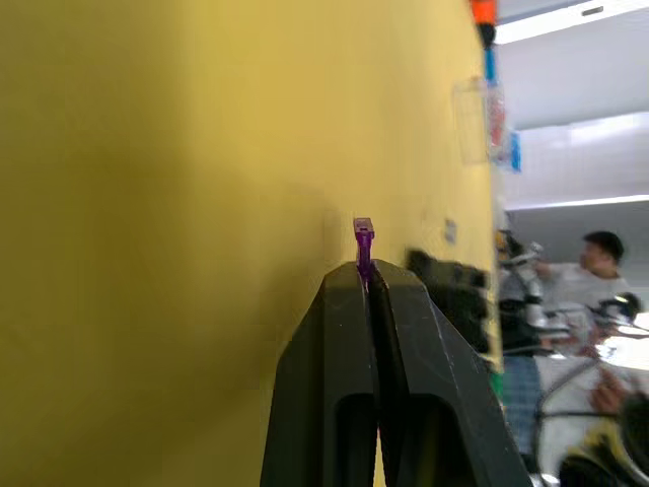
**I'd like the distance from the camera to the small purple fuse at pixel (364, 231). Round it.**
roughly 0.09 m

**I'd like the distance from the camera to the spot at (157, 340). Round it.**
roughly 0.07 m

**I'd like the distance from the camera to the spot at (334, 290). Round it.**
roughly 0.08 m

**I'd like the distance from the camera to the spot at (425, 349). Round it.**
roughly 0.06 m

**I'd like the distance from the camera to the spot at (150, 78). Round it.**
roughly 0.07 m

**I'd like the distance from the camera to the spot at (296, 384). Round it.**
roughly 0.06 m

